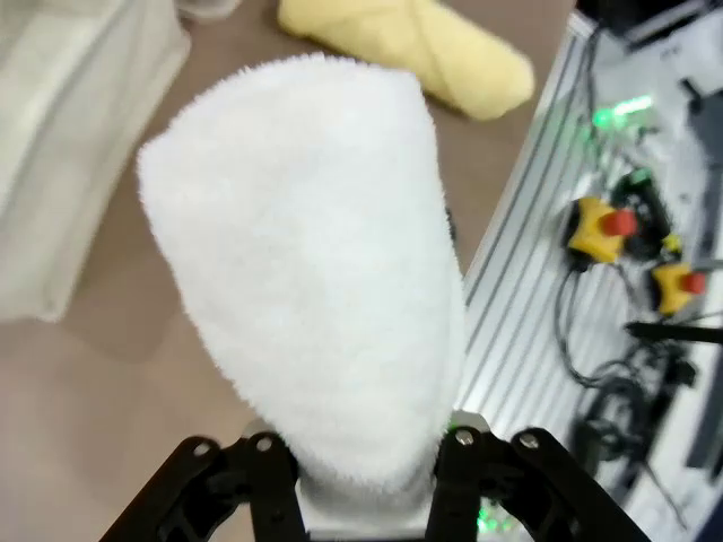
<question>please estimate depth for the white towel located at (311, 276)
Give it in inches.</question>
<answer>3.1</answer>
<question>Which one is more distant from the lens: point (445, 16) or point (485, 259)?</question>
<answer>point (485, 259)</answer>
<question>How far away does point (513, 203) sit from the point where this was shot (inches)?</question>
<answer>21.5</answer>
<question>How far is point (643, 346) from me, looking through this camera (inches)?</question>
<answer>23.9</answer>
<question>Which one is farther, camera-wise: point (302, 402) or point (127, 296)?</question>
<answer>point (127, 296)</answer>
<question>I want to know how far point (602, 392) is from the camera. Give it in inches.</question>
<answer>23.0</answer>
